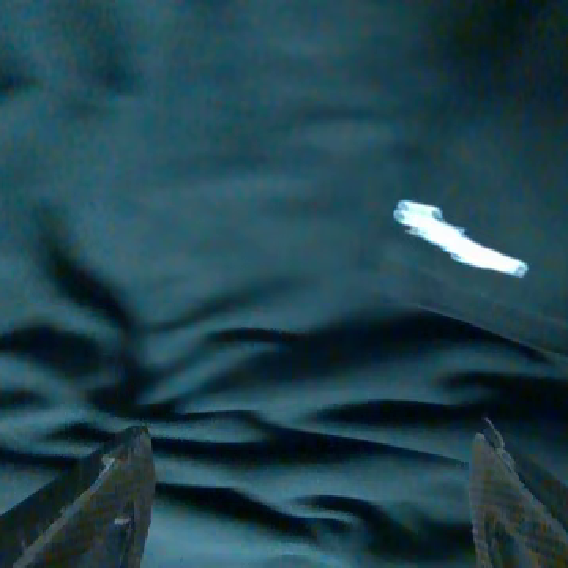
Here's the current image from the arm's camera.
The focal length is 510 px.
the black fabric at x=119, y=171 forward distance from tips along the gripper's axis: 16 centimeters
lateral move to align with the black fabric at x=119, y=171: 9 centimeters to the left
